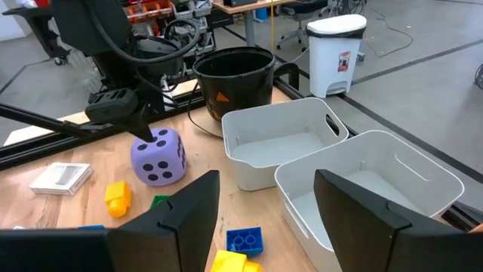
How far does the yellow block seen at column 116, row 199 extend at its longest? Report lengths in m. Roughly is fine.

0.06 m

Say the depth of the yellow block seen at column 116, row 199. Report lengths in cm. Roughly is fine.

40 cm

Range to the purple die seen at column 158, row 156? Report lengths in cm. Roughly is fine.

40 cm

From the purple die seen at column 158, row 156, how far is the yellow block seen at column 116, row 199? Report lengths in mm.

97 mm

